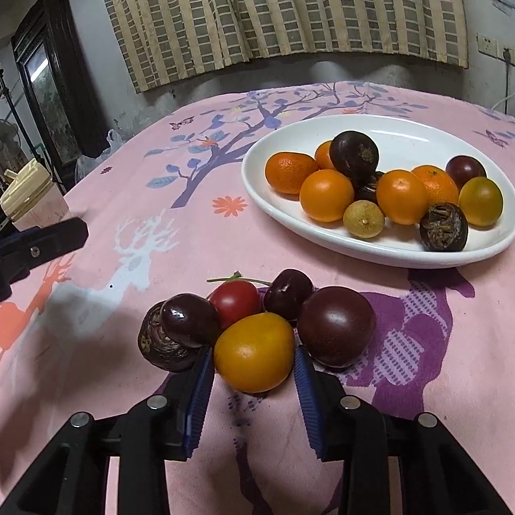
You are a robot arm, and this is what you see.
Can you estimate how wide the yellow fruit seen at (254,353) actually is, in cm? Around 4.0 centimeters across.
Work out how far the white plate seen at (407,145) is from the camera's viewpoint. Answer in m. Looks like 0.237 meters.
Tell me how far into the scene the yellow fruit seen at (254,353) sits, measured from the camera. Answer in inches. Approximately 4.4 inches.
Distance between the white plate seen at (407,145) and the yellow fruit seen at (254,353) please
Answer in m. Looks like 0.288 meters.
